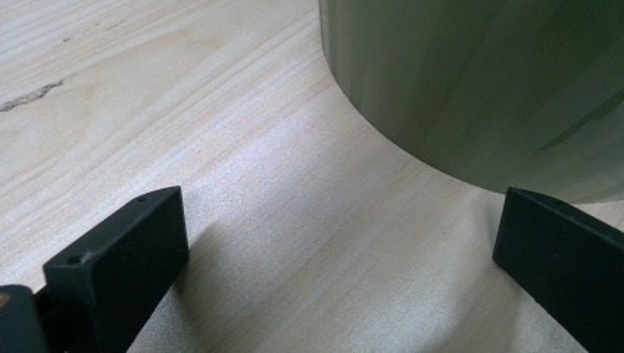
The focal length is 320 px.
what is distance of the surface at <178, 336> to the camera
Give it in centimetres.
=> 8.8
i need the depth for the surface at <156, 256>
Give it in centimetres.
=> 6.8
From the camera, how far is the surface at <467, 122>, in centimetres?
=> 8.6
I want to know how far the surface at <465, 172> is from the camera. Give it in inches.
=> 4.1
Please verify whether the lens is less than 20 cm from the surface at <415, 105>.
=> Yes.
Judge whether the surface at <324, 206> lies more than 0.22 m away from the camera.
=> No.
